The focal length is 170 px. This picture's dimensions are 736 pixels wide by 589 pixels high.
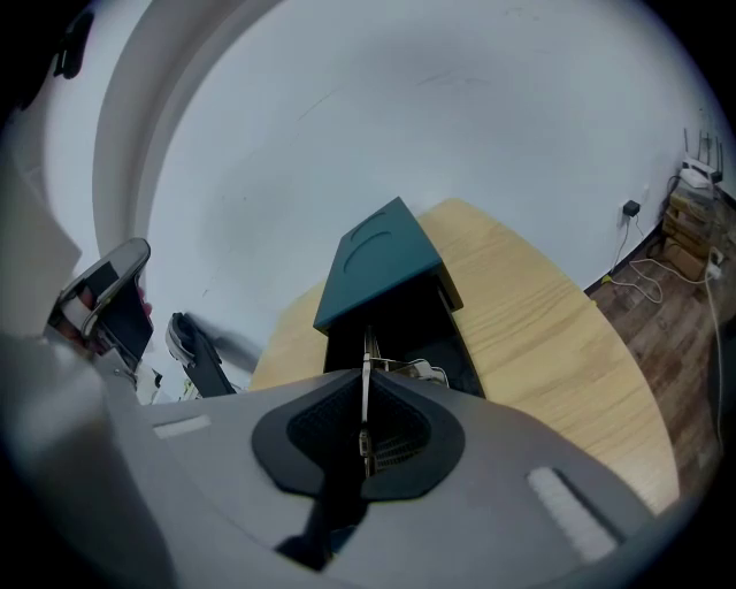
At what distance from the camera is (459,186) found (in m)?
0.310

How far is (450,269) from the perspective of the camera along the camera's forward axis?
21.3 centimetres

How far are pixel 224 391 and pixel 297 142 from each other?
966 millimetres

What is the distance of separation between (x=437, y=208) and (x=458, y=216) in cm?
7.4

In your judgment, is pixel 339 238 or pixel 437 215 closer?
pixel 437 215

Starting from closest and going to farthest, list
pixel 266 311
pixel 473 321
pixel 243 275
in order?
pixel 473 321
pixel 243 275
pixel 266 311

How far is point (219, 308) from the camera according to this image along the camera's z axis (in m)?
0.590

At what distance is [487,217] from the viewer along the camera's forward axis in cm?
22.5

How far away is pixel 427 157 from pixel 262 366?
60.5 centimetres

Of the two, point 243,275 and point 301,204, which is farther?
point 243,275

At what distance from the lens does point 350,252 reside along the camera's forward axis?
0.874 feet

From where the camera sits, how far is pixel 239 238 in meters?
0.400

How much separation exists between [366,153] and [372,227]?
0.516ft

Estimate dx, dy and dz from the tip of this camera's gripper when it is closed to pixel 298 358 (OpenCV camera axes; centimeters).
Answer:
(-12.7, 7.7, 20.3)

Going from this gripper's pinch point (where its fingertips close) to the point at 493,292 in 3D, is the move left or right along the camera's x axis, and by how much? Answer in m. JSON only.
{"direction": "right", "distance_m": 0.136}

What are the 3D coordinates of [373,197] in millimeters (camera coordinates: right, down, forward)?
(10, -196, 337)

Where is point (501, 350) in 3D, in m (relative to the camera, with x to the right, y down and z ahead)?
(0.112, 0.050, 0.121)

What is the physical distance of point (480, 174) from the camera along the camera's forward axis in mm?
289

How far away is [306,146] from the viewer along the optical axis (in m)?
0.275

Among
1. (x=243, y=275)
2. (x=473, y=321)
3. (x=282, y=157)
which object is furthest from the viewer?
(x=243, y=275)

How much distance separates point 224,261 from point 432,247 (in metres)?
0.590

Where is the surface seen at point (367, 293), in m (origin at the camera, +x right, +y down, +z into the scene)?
(-0.001, 0.003, 0.161)

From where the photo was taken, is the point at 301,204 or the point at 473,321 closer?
the point at 473,321

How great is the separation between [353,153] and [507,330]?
372 millimetres

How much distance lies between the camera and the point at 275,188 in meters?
0.325

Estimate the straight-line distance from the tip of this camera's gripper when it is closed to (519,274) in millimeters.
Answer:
182

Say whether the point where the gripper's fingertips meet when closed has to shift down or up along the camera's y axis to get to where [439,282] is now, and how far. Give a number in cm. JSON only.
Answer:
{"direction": "up", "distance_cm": 6.0}
